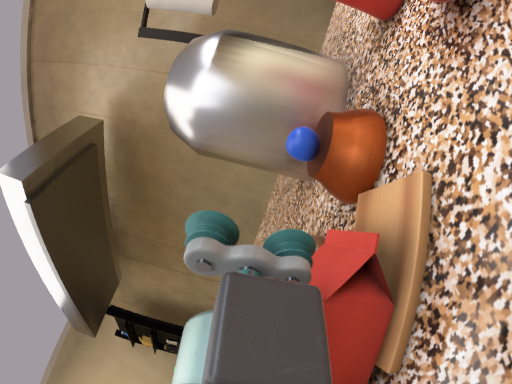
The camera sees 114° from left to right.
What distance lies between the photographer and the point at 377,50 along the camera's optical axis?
11.31 inches

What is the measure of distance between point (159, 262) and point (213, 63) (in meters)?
2.037

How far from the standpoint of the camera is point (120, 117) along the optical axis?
4.435 feet

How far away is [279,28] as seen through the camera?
1065mm

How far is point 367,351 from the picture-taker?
0.146 metres

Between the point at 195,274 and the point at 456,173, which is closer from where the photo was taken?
the point at 456,173

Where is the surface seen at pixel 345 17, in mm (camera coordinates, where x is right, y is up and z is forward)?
(194, 379, 447)

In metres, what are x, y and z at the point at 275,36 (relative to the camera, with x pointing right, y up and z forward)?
(0.094, 0.751, 1.089)

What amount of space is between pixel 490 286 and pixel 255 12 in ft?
4.291

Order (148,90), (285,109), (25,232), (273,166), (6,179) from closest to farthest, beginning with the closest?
(285,109) → (273,166) → (6,179) → (25,232) → (148,90)

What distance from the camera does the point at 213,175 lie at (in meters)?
1.549

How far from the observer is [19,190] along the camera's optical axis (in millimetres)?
687

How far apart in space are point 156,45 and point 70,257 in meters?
1.173

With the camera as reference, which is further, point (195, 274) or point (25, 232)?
point (195, 274)

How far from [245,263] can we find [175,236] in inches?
73.38

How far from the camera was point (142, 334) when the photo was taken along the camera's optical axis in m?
2.346

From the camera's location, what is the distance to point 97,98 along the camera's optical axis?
1.281 meters

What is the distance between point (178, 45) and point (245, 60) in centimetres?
101.2

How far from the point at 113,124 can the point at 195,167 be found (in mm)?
591

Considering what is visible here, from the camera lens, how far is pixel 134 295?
8.013 ft

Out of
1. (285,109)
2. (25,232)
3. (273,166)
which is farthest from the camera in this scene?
(25,232)

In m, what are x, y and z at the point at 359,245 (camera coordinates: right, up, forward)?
(0.076, -0.039, 0.176)
